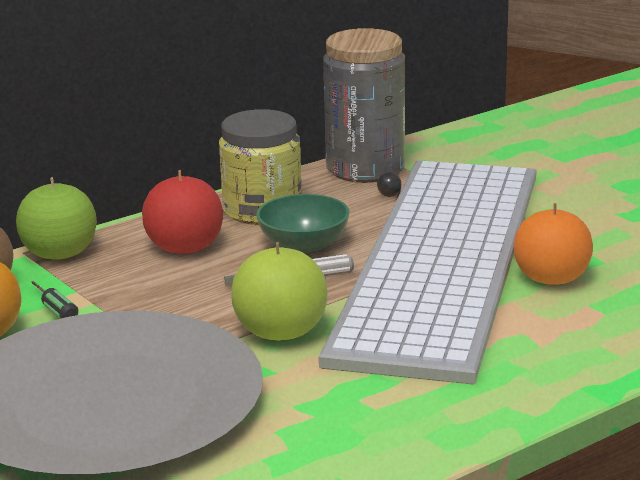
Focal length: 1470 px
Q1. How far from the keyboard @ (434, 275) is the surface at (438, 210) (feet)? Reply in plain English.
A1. The distance is about 0.5 ft.

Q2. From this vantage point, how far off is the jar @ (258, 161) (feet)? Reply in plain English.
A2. Maybe 4.7 ft.

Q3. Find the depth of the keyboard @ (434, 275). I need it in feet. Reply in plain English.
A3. The depth is 4.4 ft.

